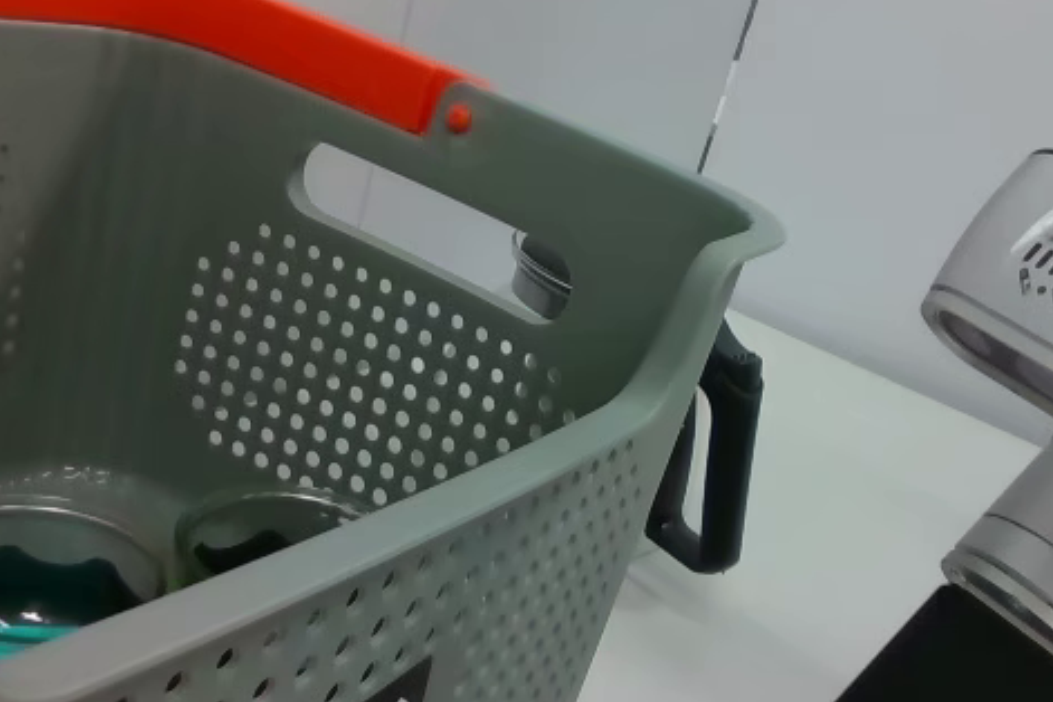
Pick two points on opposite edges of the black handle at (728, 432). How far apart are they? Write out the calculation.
Physical span ~ 9.2 cm
Endpoints: (685, 563), (755, 353)
Span in pixels = sqrt((755 - 685)**2 + (563 - 353)**2) = 221 px
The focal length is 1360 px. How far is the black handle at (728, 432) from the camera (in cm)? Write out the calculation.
Distance = focal length * physical span / span in pixels = 1360 * 9.2 / 221 = 56.6 cm
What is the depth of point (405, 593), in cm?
25.6
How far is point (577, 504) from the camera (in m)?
0.32
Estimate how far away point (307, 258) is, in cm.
46.9
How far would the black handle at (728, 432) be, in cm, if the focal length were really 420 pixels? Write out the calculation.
Distance = focal length * physical span / span in pixels = 420 * 9.2 / 221 = 17.5 cm
